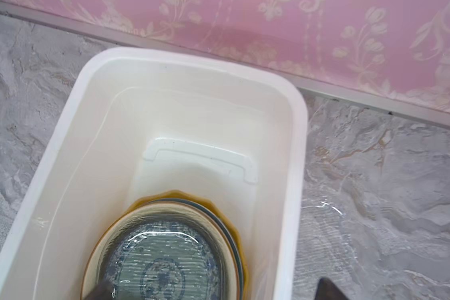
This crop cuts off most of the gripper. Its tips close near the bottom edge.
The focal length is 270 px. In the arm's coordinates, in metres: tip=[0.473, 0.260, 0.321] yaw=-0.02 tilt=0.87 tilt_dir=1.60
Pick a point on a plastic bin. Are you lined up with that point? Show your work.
Plastic bin: pixel (195, 125)
Going straight down, the gripper lands at: (221, 273)
Offset right in the image ~ -0.033 m
Offset up in the image ~ 0.175 m
Image right, in the arm's axes = (cos(yaw), sin(yaw)) = (cos(-0.02), sin(-0.02)) = (1.000, -0.020)
Image up, in the arm's axes = (-sin(yaw), cos(yaw)) = (0.020, 1.000)
Move = offset right * image right + offset up * image up = -0.033 * (1.000, -0.020) + 0.175 * (0.020, 1.000) = (-0.030, 0.176) m
Goal = tip + move = (0.473, 0.260) + (-0.030, 0.176) = (0.443, 0.436) m
Length of the move = sqrt((-0.030)**2 + 0.176**2) = 0.179 m
Lined up (within 0.02 m)? 0.179 >= 0.02, so no
